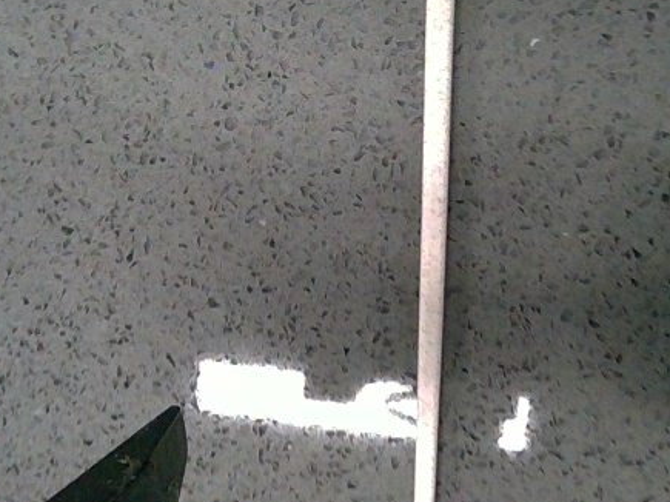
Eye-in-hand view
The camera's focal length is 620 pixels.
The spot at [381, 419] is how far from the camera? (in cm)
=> 17.1 cm.
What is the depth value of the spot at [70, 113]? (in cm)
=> 18.6 cm.
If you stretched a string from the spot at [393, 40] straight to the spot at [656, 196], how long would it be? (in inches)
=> 3.2 in.
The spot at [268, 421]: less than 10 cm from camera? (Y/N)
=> N.
